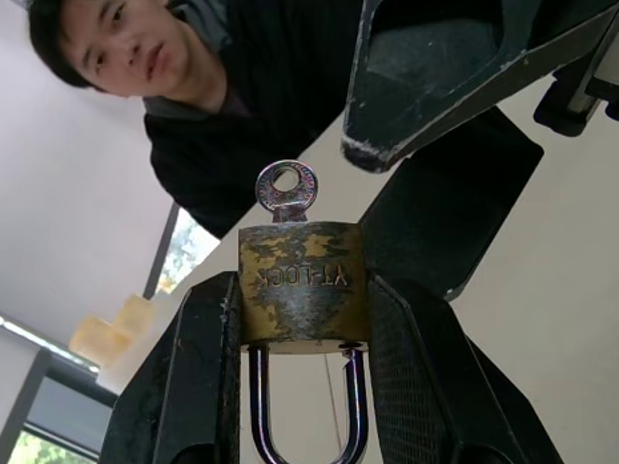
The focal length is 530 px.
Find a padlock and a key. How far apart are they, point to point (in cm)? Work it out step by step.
Padlock: pixel (301, 285), depth: about 9.4 cm
Key: pixel (288, 190), depth: about 11.3 cm
Offset in the image plane: about 1.9 cm
Depth offset = 11.3 - 9.4 = 1.9 cm
Distance = sqrt(offset in the image plane^2 + depth offset^2) = sqrt(1.9^2 + 1.9^2) = 2.7 cm
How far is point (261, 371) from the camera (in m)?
0.101
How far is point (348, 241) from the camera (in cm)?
9.8
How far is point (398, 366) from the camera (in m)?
0.078
